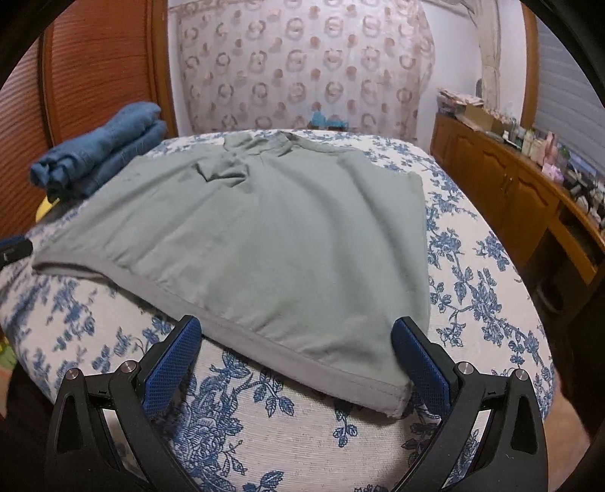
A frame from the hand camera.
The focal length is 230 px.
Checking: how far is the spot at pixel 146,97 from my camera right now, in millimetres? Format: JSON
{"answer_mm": 879}
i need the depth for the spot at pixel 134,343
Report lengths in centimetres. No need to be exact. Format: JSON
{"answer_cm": 10}
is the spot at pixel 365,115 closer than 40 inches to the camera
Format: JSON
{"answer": false}
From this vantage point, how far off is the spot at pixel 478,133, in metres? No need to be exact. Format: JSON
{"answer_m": 1.04}
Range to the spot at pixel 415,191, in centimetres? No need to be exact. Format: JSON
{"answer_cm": 22}
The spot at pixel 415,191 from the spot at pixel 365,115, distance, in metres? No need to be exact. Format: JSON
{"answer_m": 1.94}
